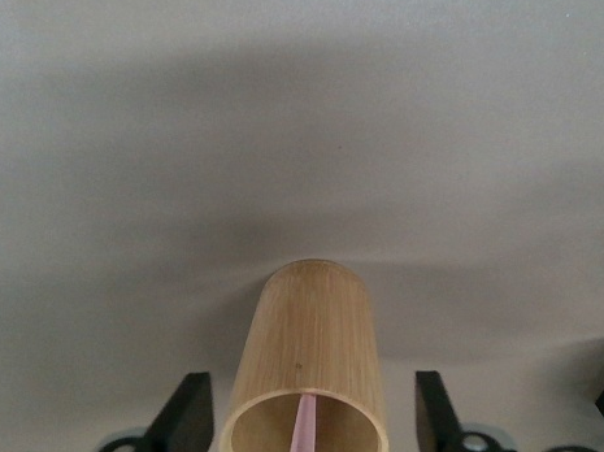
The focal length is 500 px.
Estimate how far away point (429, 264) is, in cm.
34.8
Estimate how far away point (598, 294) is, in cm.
35.8
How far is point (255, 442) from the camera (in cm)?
26.9
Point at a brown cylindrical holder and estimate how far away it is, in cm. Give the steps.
Location: (311, 343)
Endpoints: (239, 366), (383, 403)
Size in the image = √((383 − 239)² + (403 − 366)²) = 149 px
True size ≈ 7.9 cm
Distance = focal length × true size / size in the image = 500 × 7.9 / 149 = 26.5 cm
